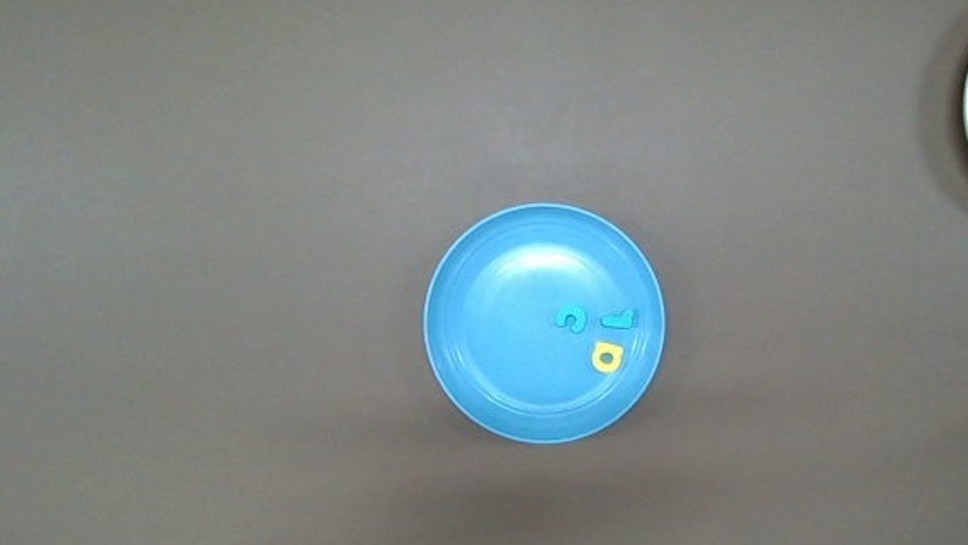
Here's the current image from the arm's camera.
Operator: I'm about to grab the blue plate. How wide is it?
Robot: 0.198 m
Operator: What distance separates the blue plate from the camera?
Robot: 0.557 m
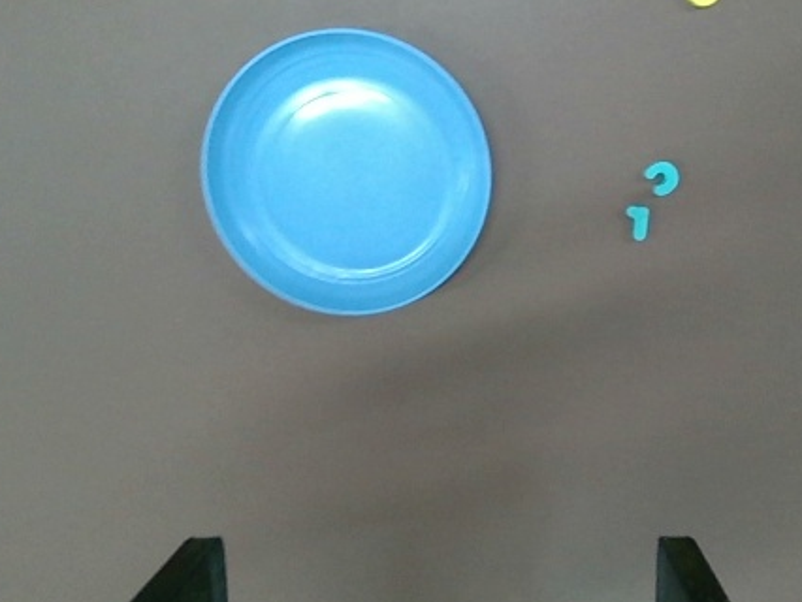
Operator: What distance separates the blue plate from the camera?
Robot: 0.521 m
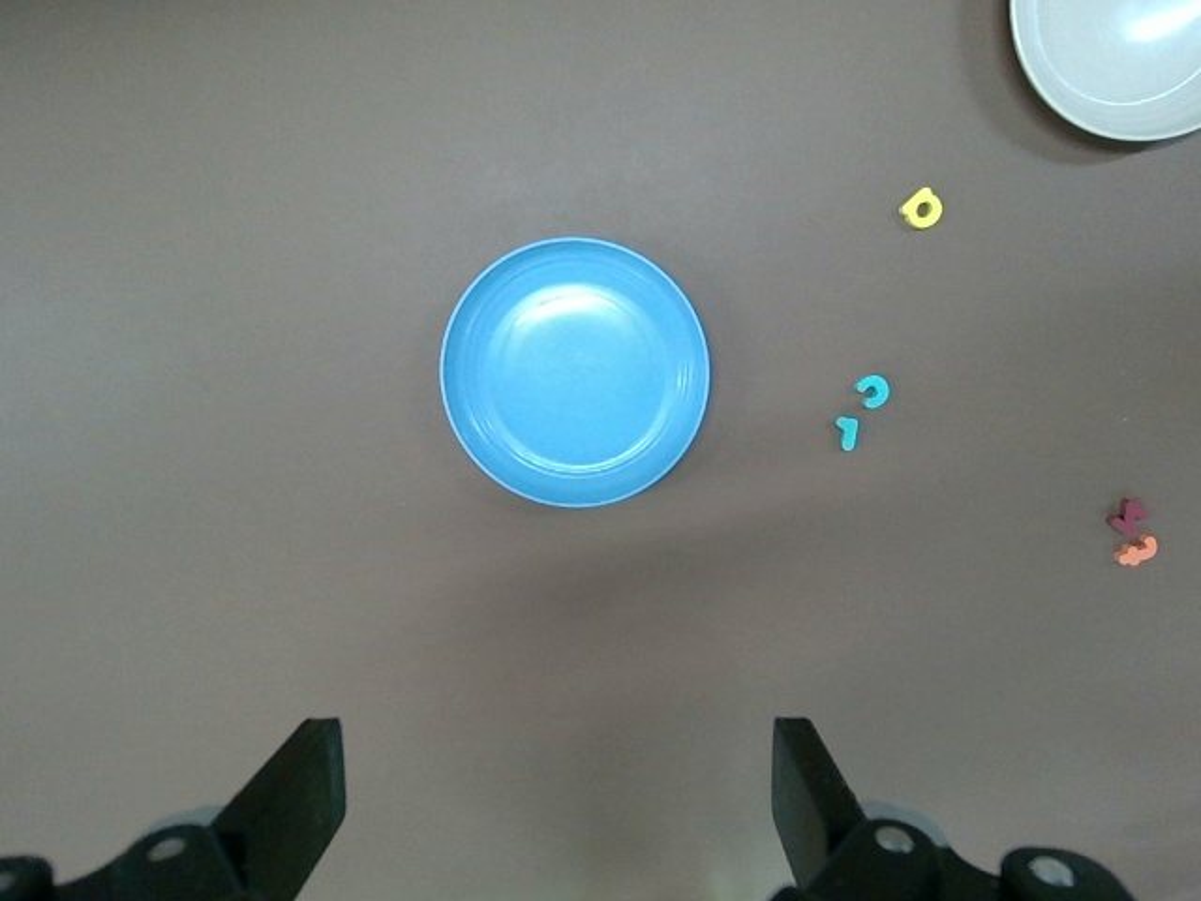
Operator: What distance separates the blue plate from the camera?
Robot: 0.548 m
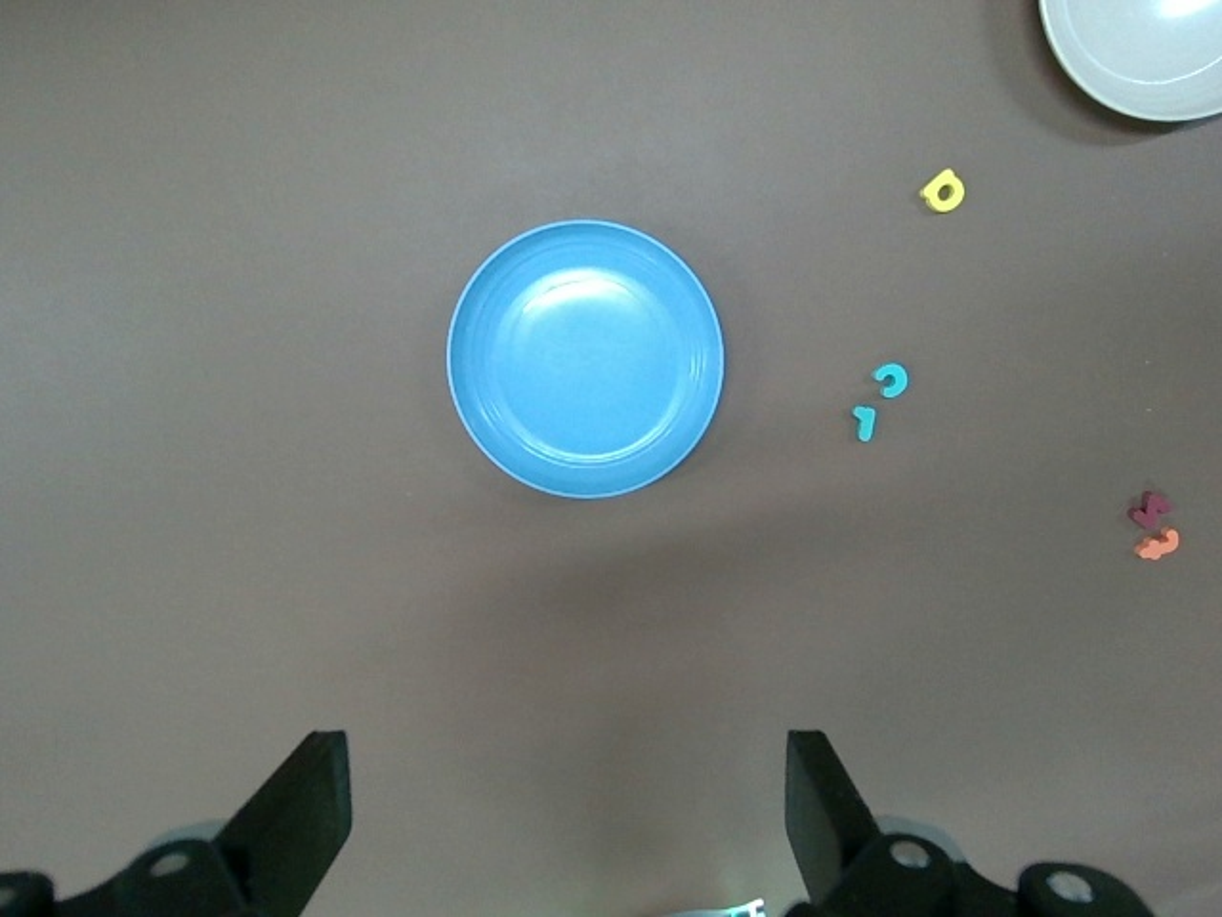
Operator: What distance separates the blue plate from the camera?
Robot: 0.545 m
